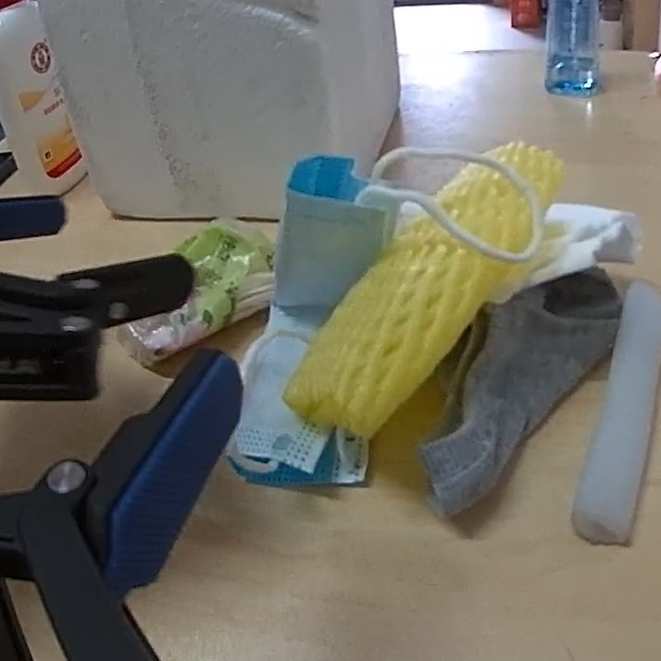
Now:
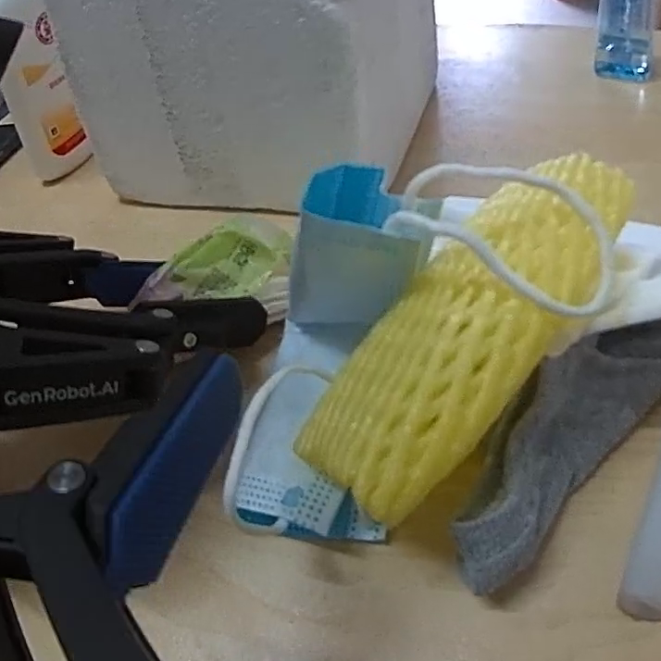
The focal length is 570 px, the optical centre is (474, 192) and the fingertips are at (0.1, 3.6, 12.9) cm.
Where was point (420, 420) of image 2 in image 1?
[386, 343]
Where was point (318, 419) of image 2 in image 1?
[302, 368]
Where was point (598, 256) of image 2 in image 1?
[531, 217]
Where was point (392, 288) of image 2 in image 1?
[363, 261]
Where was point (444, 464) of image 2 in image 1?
[408, 381]
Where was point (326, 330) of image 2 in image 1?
[307, 311]
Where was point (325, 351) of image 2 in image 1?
[307, 326]
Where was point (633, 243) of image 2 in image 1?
[569, 217]
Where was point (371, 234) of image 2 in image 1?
[345, 208]
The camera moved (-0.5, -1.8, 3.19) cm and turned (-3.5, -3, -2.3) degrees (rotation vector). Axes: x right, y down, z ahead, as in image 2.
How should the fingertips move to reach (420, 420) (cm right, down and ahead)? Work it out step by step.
In image 1: (386, 343)
Lens distortion: noticeable, but triangulation still works here
Corrected for the turn = (386, 343) rotated by (3.5, 3, 2.3) degrees = (412, 302)
Shift in y = 302 − 420 = -118 px
Pixels from centre = 302 − 192 = 110 px
Depth = (focal length × move down − pixels from centre × move ahead) ÷ shift = (570 × (-1.8) − 110 × 3.19) ÷ (-118) = (-1026 − 350.9) ÷ (-118) = -1376.9 ÷ (-118) = 11.7 cm
Right of the camera ≈ -1.2 cm
Down from the camera ≈ 5.0 cm
From the fingertips = (right, down, depth) − fingertips = (-1.2, 5.0, 11.7) − (0.1, 3.6, 12.9) = (-1.3, 1.4, -1.2) cm
Is that point where the fingertips would close? yes
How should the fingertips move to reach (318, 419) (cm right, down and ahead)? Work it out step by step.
In image 1: (302, 368)
Lens distortion: noticeable, but triangulation still works here
Corrected for the turn = (302, 368) rotated by (3.5, 3, 2.3) degrees = (331, 322)
Shift in y = 322 − 419 = -97 px
Pixels from centre = 322 − 192 = 130 px
Depth = (focal length × move down − pixels from centre × move ahead) ÷ shift = (570 × (-1.8) − 130 × 3.19) ÷ (-97) = (-1026 − 414.7) ÷ (-97) = -1440.7 ÷ (-97) = 14.9 cm
Right of the camera ≈ -4.4 cm
Down from the camera ≈ 6.5 cm
From the fingertips = (right, down, depth) − fingertips = (-4.4, 6.5, 14.9) − (0.1, 3.6, 12.9) = (-4.5, 2.9, 2.0) cm
Is that point where the fingertips would close? no
